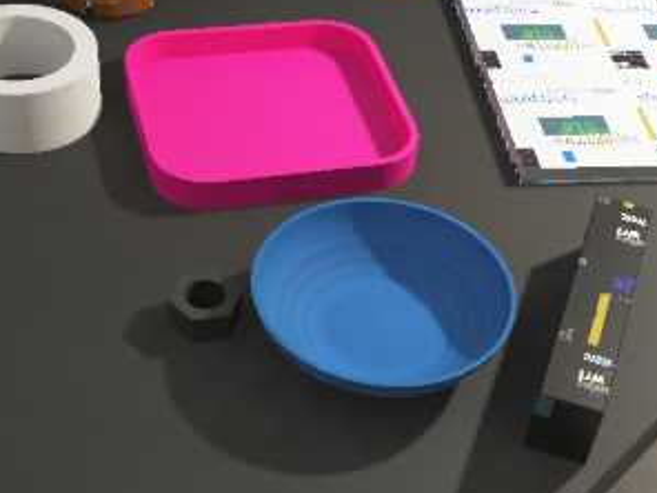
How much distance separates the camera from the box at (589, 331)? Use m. 0.693
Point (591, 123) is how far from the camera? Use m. 0.896
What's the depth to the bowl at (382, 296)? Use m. 0.762
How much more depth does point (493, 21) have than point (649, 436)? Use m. 0.275
